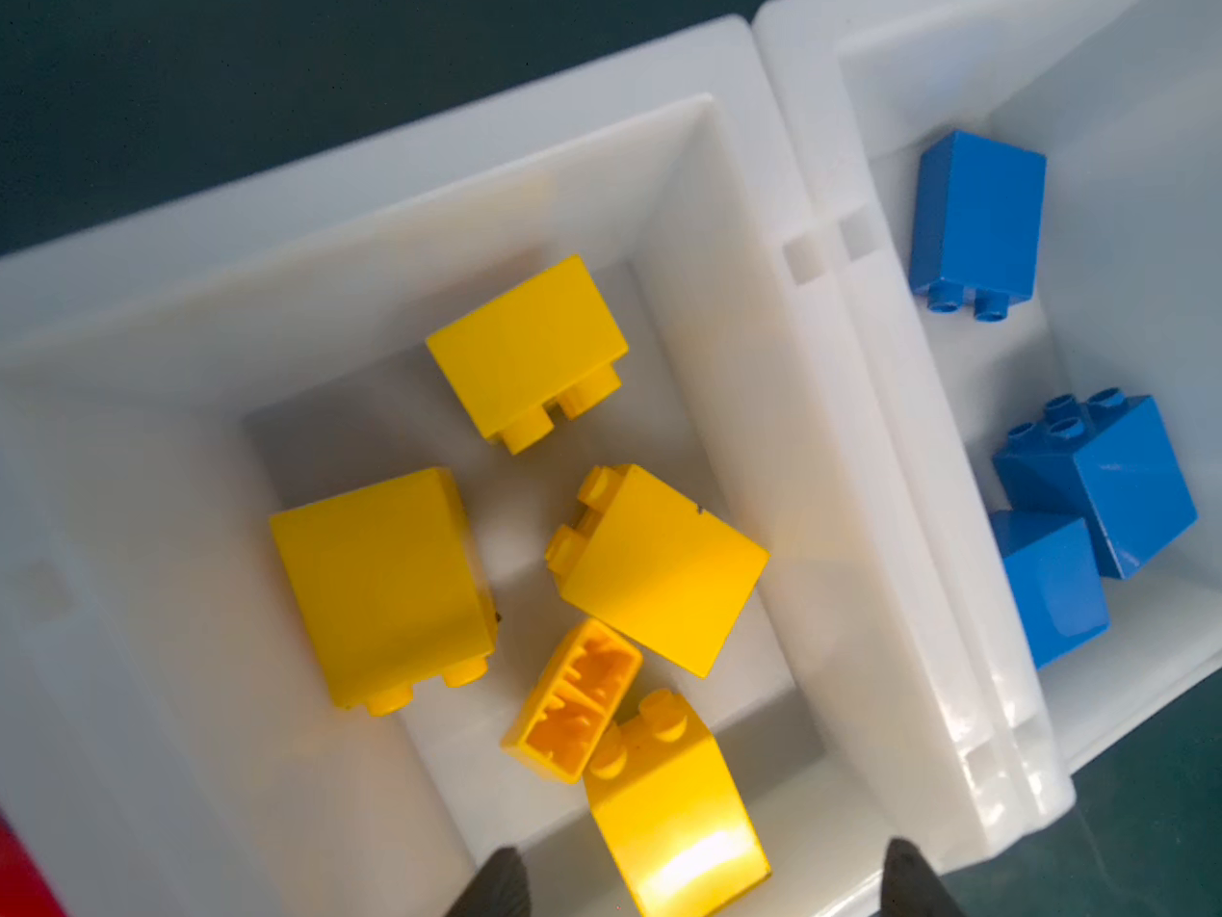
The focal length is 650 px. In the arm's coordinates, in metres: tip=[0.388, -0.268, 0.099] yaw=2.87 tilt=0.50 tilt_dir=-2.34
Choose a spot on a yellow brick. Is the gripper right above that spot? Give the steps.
Yellow brick: pixel (677, 824)
Where the gripper would land: (615, 669)
Offset right in the image ≈ 0.010 m
Offset up in the image ≈ -0.025 m
Image right, in the arm's axes = (cos(yaw), sin(yaw)) = (cos(2.87), sin(2.87)) = (-0.963, 0.268)
Image up, in the arm's axes = (-sin(yaw), cos(yaw)) = (-0.268, -0.963)
Move = offset right * image right + offset up * image up = 0.010 * (-0.963, 0.268) + (-0.025) * (-0.268, -0.963) = (-0.003, 0.027) m
Target = tip + move = (0.388, -0.268) + (-0.003, 0.027) = (0.385, -0.241) m
Length of the move = sqrt((-0.003)^2 + 0.027^2) = 0.027 m
Lined up (within 0.02 m)? 0.027 >= 0.02, so no
